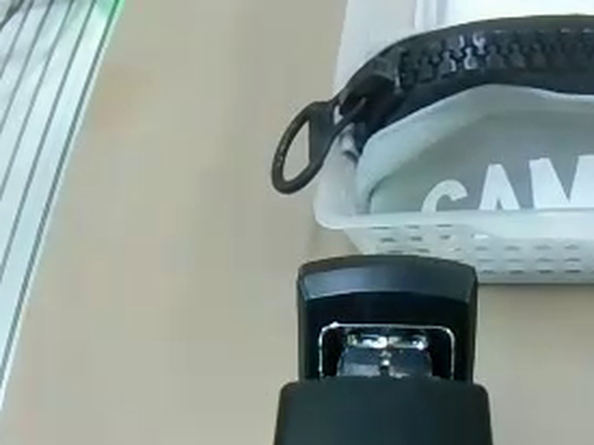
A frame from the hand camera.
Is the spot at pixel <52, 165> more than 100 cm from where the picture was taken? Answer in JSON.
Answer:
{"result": false}
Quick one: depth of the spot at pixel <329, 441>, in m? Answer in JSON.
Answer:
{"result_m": 0.096}
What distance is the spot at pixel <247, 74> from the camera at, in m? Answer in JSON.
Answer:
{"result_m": 0.449}
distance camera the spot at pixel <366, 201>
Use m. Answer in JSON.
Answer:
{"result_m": 0.294}
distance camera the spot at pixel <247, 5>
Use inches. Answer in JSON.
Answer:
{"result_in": 18.8}
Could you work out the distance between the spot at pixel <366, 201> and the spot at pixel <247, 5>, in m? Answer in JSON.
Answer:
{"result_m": 0.232}
